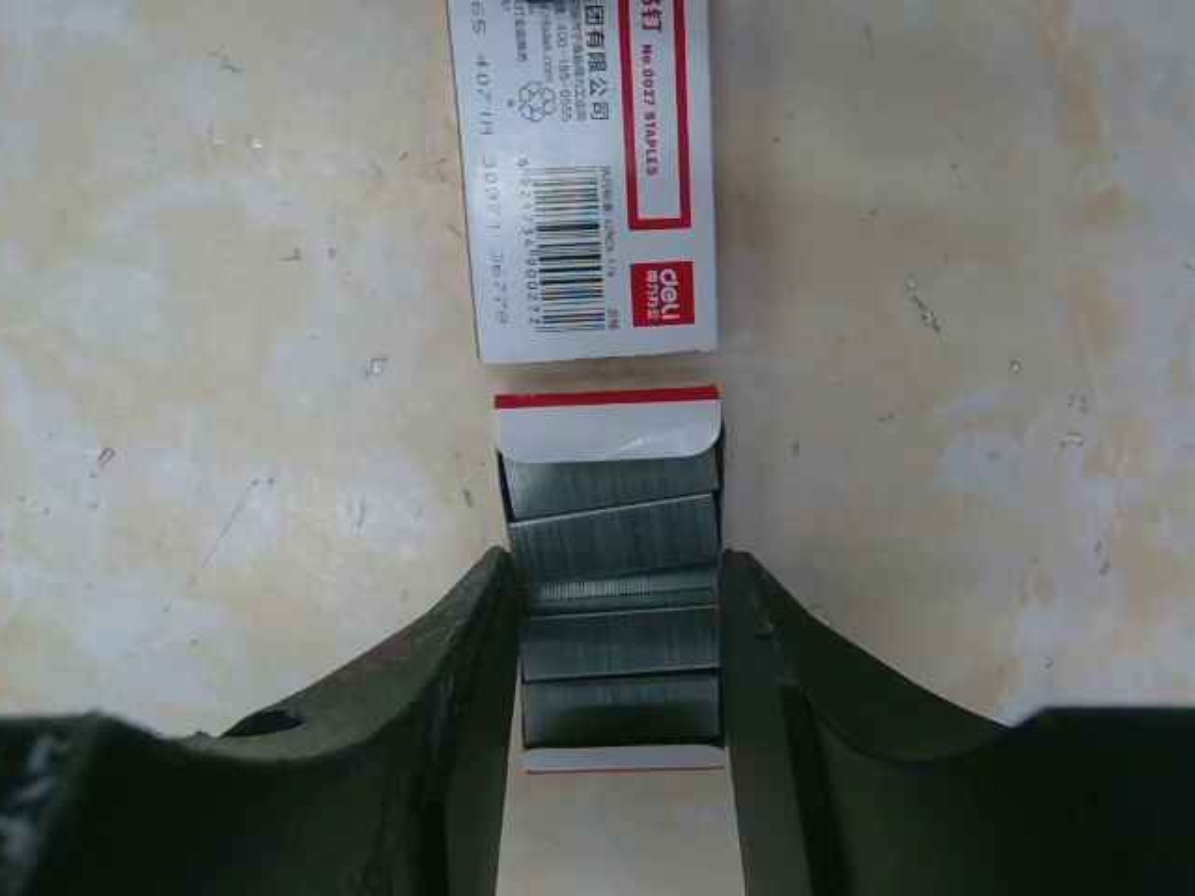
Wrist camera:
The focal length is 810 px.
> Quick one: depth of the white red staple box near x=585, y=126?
12.3 centimetres
